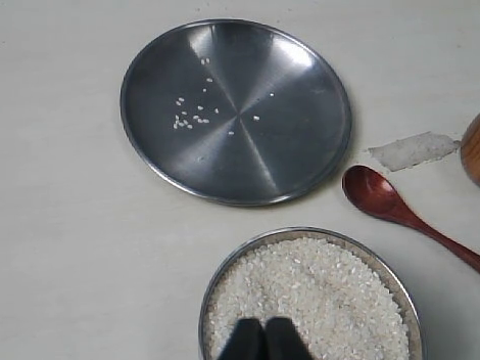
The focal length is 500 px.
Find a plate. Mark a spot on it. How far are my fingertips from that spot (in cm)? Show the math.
Where the fingertips would meet: pixel (264, 356), depth: about 12.0 cm
Plate: pixel (235, 111), depth: about 44.9 cm
Ahead = object depth - fingertip depth = 44.9 - 12.0 = 32.9 cm
Right of the fingertips: about -2.2 cm
Down from the fingertips: about -13.0 cm
Distance = sqrt(ahead^2 + right^2 + down^2) = sqrt(32.9^2 + (-2.2)^2 + (-13.0)^2) = 35.4 cm
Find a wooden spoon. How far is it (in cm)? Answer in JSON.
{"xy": [369, 191], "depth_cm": 43.2}
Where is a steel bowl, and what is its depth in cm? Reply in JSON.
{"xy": [285, 234], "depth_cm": 33.3}
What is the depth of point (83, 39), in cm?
46.4
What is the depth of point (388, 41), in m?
0.536
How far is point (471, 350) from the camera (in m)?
0.383
